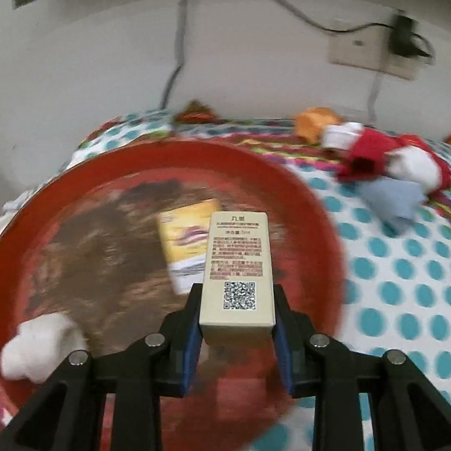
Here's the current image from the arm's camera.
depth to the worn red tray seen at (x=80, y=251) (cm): 22.2
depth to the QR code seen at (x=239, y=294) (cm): 10.0
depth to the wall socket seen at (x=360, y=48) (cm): 31.7
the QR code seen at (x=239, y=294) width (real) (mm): 13
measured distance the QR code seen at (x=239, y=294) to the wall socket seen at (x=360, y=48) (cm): 43.3
